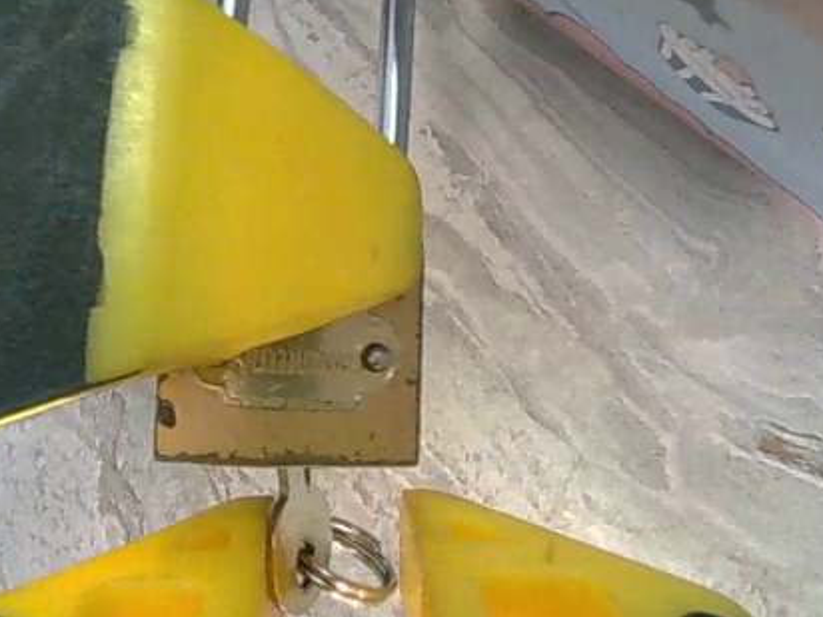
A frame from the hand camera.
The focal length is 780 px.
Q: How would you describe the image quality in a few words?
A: Grainy and slightly soft.
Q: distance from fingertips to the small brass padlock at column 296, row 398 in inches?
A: 0.8 inches
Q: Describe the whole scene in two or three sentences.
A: A brass-coloured padlock lies on a grey, streaky stone-patterned surface, with a silvery key and a metal ring at its lower end. Yellow gripper parts show at the left and bottom, and one of them covers part of the padlock. A pale blue printed item with a pinkish edge is in the top right corner.
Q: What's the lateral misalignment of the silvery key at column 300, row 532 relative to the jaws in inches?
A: left by 0.2 inches
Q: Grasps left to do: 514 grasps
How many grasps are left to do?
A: There are 514 grasps left to do.
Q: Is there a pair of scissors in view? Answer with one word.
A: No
